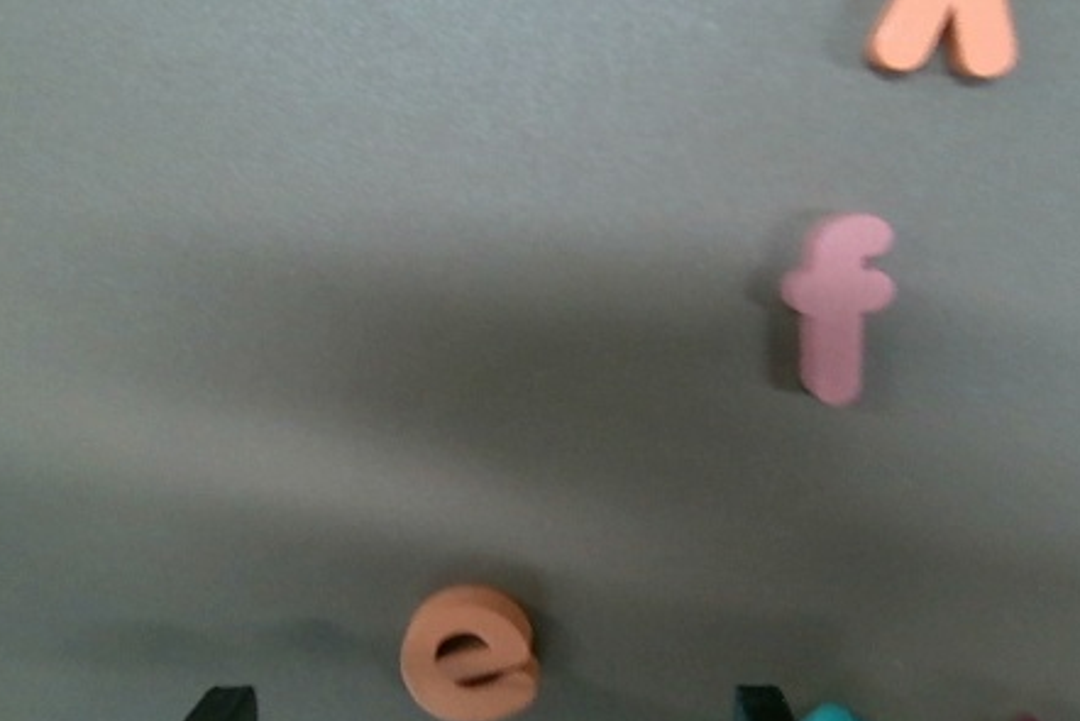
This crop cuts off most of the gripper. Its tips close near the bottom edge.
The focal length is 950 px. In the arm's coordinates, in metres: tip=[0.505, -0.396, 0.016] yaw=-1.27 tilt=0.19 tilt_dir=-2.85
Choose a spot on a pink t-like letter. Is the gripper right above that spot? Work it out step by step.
Pink t-like letter: pixel (831, 289)
Spot straight below the gripper: (500, 666)
Error right in the image ~ 0.059 m
Error up in the image ~ 0.072 m
Image right, in the arm's axes = (cos(yaw), sin(yaw)) = (cos(-1.27), sin(-1.27)) = (0.296, -0.955)
Image up, in the arm's axes = (-sin(yaw), cos(yaw)) = (0.955, 0.296)
Move = error right * image right + error up * image up = 0.059 * (0.296, -0.955) + 0.072 * (0.955, 0.296) = (0.086, -0.035) m
Goal = tip + move = (0.505, -0.396) + (0.086, -0.035) = (0.591, -0.431) m
Distance to move = sqrt(0.086**2 + (-0.035)**2) = 0.093 m
Lined up (within 0.02 m)? 0.093 >= 0.02, so no
